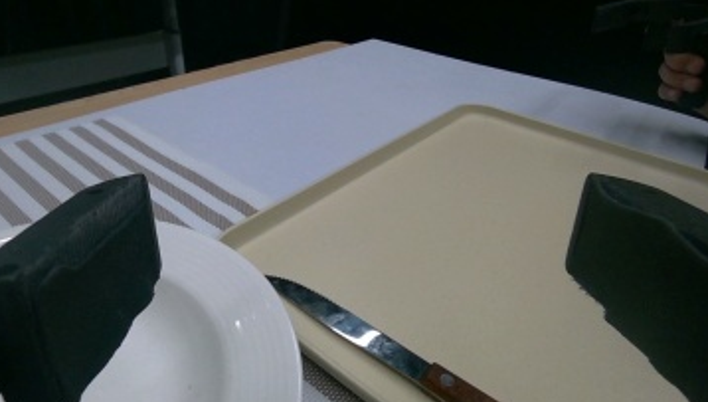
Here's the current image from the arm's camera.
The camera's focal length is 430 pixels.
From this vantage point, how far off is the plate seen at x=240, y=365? 6.6 inches.
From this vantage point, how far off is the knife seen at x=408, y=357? 8.1 inches.
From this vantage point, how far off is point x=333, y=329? 8.5 inches.
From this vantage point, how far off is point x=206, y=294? 7.8 inches.
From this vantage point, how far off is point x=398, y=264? 10.6 inches.
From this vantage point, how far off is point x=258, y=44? 87.4 inches.
